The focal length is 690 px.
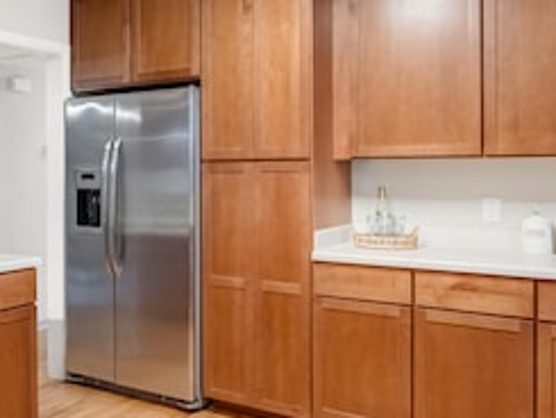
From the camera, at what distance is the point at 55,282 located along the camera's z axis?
405cm

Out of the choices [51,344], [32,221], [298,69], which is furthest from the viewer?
[32,221]

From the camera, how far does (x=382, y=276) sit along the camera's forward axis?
3.29m

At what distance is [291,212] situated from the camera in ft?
11.2

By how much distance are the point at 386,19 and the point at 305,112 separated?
598 millimetres

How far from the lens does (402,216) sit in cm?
379

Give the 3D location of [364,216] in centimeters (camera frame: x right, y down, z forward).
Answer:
(42, 3, 388)

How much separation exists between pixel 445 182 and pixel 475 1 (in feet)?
2.94

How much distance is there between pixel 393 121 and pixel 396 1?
57 cm

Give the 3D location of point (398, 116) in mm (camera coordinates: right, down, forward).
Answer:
(534, -443, 3463)

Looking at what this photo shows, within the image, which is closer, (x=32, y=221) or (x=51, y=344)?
(x=51, y=344)

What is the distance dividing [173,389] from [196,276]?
0.61 meters

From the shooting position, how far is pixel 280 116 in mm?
3404

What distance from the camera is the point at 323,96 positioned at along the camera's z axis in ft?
11.4

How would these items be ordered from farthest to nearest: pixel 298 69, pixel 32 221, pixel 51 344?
pixel 32 221 > pixel 51 344 > pixel 298 69

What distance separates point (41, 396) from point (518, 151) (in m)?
2.68

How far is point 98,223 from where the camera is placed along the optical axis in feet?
12.4

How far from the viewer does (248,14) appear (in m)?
3.45

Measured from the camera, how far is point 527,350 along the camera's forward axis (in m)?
3.10

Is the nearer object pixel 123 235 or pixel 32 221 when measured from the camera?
pixel 123 235

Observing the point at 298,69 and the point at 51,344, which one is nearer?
the point at 298,69

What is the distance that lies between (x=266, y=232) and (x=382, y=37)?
109 centimetres

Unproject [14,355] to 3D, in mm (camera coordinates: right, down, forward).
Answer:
(-1126, 637, 2836)
